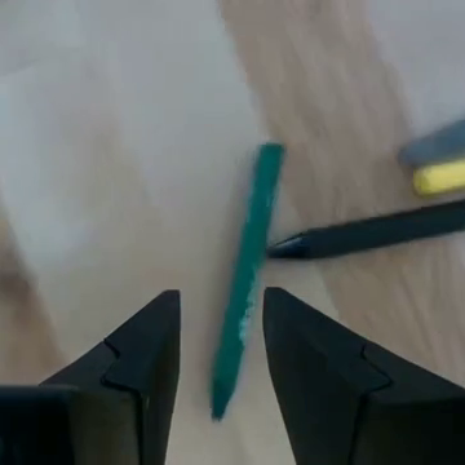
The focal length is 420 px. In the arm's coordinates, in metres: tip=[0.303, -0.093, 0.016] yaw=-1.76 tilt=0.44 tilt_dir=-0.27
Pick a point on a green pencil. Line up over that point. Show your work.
Green pencil: at (244, 277)
Going straight down, the gripper lands at: (215, 302)
Offset right in the image ≈ 0.009 m
Offset up in the image ≈ 0.008 m
Image right, in the arm's axes = (cos(yaw), sin(yaw)) = (cos(-1.76), sin(-1.76)) = (-0.188, -0.982)
Image up, in the arm's axes = (-sin(yaw), cos(yaw)) = (0.982, -0.188)
Move = offset right * image right + offset up * image up = 0.009 * (-0.188, -0.982) + 0.008 * (0.982, -0.188) = (0.006, -0.010) m
New position = tip + move = (0.303, -0.093) + (0.006, -0.010) = (0.309, -0.103) m
Length of the move = sqrt(0.006^2 + (-0.010)^2) = 0.012 m
Lined up already (within 0.02 m)? 0.012 < 0.02, so yes
